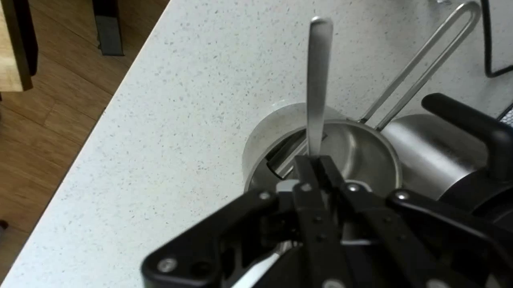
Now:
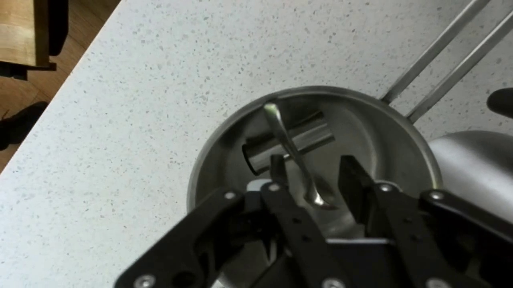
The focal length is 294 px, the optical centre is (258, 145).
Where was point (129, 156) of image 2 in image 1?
[164, 170]
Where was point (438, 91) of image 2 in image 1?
[394, 110]
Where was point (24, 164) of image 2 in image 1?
[72, 192]
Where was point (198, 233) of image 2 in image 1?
on the gripper
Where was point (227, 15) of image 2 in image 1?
[232, 52]
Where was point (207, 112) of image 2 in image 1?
[224, 128]
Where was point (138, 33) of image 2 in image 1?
[159, 74]
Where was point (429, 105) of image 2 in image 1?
[389, 119]
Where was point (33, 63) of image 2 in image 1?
[20, 89]
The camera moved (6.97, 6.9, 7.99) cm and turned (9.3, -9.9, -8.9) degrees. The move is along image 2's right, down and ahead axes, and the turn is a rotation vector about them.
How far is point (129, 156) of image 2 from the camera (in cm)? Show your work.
Same point in image 1: (164, 170)
Lens distortion: small
Corrected for the turn = (164, 170) rotated by (-9.3, 9.9, 8.9) degrees = (210, 206)
Disparity in x = 210 - 129 = 81 px
Pixels from centre = 210 - 258 = -48 px
Depth = (focal length × move right - pixels from centre × move ahead) / disparity = (294 × 6.97 - (-48) × 7.99) / 81 = (2049.18 - (-383.52)) / 81 = 2432.7 / 81 = 30.0 cm
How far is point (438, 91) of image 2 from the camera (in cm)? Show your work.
Same point in image 1: (394, 110)
Lens distortion: small
Corrected for the turn = (394, 110) rotated by (-9.3, 9.9, 8.9) degrees = (462, 185)
Disparity in y = 185 - 91 = 94 px
Pixels from centre = 185 - 145 = 40 px
Depth = (focal length × move down - pixels from centre × move ahead) / disparity = (294 × 6.9 - 40 × 7.99) / 94 = (2028.6 - 319.6) / 94 = 1709 / 94 = 18.2 cm
